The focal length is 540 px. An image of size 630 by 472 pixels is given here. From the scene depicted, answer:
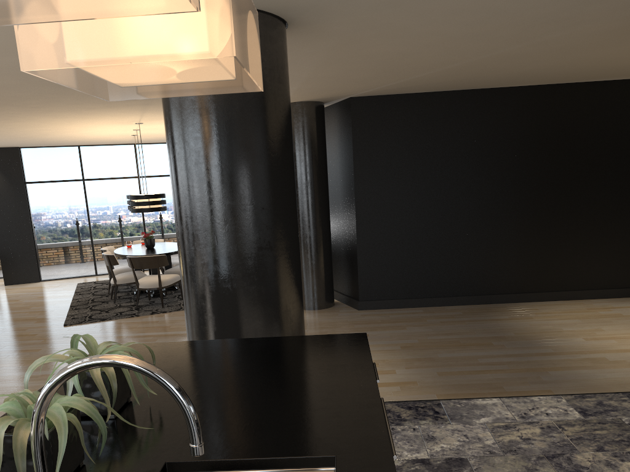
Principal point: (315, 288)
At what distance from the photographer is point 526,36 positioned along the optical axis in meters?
4.21

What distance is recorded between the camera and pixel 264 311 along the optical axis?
3459 mm

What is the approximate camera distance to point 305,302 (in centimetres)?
744

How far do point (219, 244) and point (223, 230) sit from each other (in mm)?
89

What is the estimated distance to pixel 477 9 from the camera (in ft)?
11.3

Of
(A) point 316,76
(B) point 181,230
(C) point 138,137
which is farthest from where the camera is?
(C) point 138,137

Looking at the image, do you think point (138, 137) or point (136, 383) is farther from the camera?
point (138, 137)

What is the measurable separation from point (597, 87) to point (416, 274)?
3149 millimetres

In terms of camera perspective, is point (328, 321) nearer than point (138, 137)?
Yes

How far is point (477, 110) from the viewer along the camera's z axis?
6.74 metres

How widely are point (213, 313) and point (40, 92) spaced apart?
352 centimetres

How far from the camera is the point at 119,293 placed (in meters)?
9.42

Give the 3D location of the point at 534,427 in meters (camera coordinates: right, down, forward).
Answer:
(1.31, 0.83, 3.22)

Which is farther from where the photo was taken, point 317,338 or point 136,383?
point 317,338

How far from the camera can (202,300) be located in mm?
3338

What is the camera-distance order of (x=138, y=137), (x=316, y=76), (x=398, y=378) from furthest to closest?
(x=138, y=137) > (x=316, y=76) > (x=398, y=378)

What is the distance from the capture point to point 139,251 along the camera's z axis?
8.85 metres

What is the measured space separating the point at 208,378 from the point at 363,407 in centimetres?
61

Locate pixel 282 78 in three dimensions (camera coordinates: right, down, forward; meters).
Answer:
(-0.20, -1.32, 3.43)

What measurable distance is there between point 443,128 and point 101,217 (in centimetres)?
781

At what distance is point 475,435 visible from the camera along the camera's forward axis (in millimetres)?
3169

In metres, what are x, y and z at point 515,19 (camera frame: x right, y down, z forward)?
(1.37, -1.84, 3.73)

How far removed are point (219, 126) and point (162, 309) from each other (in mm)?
5234
